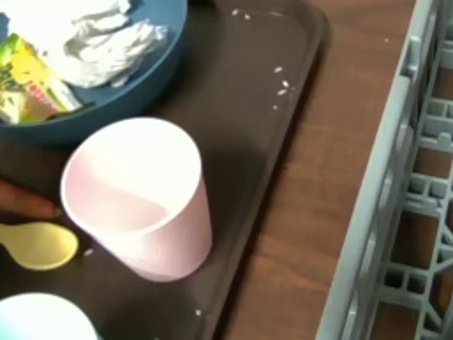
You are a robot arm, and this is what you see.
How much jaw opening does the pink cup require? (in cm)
9.7

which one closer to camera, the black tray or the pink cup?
pink cup

